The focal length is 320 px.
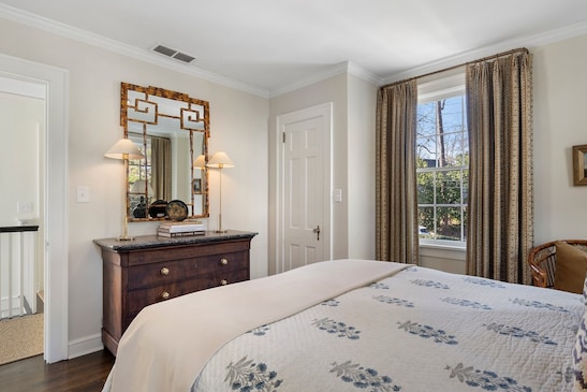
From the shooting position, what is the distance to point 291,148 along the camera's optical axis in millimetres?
3758

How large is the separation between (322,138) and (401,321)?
2540 millimetres

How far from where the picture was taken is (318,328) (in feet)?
3.48

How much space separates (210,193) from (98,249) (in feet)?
3.74

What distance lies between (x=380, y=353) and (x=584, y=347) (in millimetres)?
458

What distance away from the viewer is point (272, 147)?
3.96 metres

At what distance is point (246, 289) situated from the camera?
1.47 metres

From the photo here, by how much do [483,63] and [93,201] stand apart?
3550mm

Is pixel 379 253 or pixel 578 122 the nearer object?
pixel 578 122

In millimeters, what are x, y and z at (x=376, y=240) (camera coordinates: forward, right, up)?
(3470, 915, -485)

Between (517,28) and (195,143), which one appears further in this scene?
(195,143)

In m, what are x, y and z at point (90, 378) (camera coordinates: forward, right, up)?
(2.28, -1.40, -1.26)

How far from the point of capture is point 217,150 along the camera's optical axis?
3.52 meters

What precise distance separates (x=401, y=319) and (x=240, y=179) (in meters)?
2.85

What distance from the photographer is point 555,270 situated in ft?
7.34

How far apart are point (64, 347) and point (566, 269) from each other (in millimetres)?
3702

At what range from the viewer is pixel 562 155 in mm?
2447

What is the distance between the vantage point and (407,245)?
3210 millimetres

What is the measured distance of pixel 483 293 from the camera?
143cm

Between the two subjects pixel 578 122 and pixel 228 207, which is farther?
pixel 228 207

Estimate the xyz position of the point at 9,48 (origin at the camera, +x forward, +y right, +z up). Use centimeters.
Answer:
(239, -201, 104)
